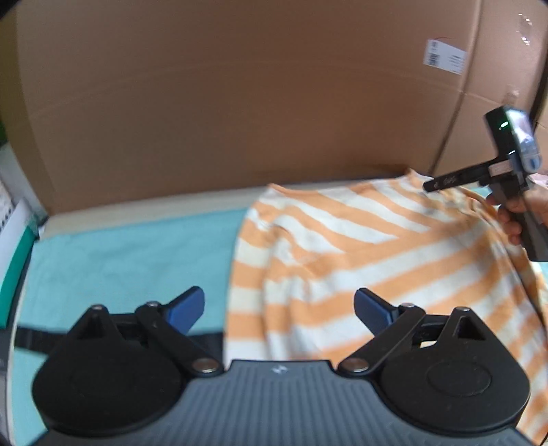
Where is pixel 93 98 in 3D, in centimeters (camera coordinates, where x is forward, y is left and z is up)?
(19.2, 20.0, 13.7)

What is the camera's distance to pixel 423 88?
0.845ft

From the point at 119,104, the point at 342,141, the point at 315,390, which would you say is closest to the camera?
the point at 315,390

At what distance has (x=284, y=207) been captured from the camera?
0.326 metres

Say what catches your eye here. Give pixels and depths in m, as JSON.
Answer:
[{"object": "tall cardboard wall", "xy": [240, 103], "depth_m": 0.250}, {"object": "teal cover", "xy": [120, 254], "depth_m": 0.264}, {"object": "orange-and-white striped shirt", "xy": [360, 240], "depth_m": 0.296}]

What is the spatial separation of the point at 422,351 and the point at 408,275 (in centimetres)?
22.7

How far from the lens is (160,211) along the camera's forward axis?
0.315 m

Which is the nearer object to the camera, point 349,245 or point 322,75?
point 322,75

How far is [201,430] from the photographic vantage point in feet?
0.124

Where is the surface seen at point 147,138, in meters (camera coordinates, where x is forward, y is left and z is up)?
(0.253, 0.154, 0.103)

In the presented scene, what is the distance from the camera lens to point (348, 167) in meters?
0.358

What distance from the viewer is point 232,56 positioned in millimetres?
205

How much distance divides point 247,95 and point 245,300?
20.8 cm

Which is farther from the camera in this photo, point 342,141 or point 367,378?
point 342,141

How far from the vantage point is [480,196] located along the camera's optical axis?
381mm

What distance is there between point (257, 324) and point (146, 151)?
0.231 meters

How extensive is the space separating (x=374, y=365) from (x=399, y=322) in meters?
0.028

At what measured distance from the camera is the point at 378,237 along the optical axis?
0.301 meters
